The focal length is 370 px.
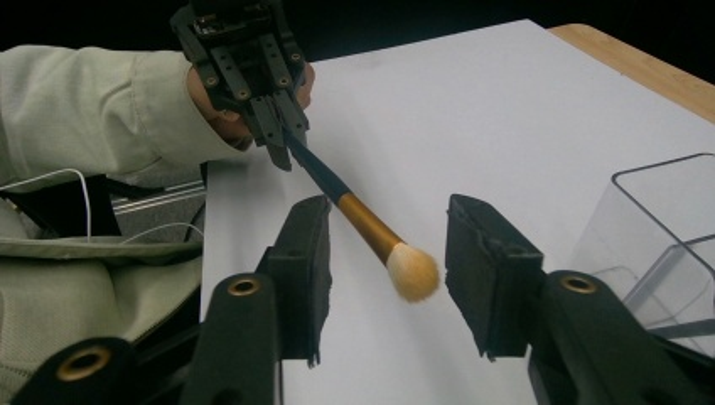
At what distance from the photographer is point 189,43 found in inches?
8.83

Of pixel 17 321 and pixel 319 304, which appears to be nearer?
pixel 319 304

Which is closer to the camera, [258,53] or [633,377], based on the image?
[633,377]

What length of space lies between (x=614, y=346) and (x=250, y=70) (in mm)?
238

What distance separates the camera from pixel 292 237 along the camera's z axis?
0.266ft

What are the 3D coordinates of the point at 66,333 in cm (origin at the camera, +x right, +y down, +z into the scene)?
(-20.4, 9.1, 25.6)

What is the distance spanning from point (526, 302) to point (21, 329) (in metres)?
0.314

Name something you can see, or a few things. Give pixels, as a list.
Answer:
- gold collar (368, 226)

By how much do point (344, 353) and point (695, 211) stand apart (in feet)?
0.725

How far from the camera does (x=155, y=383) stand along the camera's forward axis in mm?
63

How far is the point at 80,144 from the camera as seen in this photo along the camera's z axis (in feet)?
1.063

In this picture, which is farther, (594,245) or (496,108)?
(496,108)

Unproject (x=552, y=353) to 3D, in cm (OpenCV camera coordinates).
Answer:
(3.5, 2.7, 6.5)

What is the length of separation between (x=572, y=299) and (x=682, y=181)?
18.9 centimetres

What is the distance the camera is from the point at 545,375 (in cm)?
6.7

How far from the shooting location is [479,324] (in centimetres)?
8.1

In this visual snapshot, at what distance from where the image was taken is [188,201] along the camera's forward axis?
145.9 cm

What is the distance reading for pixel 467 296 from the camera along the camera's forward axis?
86 mm
